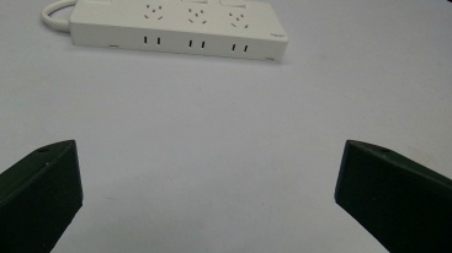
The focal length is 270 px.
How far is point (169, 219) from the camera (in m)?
0.158
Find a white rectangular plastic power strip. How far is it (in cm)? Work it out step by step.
Pixel: (218, 27)
Edge pixels: (72, 15), (283, 32)
Apparent size = √((283 − 72)² + (32 − 15)²) = 212 px
True size ≈ 20.6 cm
Depth = focal length × true size / apparent size = 270 × 20.6 / 212 = 26.2 cm
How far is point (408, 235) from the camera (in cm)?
7.1
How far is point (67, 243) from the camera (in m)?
0.143
